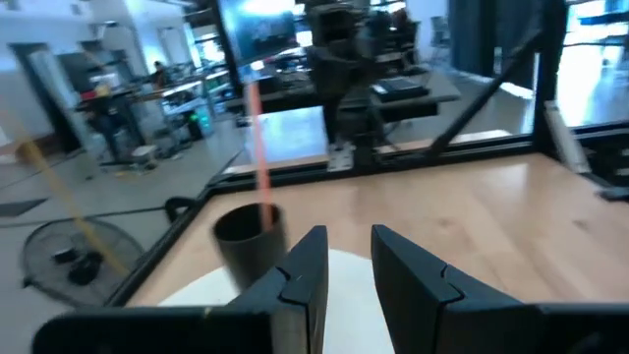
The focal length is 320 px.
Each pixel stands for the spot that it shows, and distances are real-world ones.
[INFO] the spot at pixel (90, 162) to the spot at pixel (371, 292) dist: 595.7 cm
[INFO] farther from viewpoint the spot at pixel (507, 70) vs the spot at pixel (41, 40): the spot at pixel (41, 40)
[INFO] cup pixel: (249, 241)
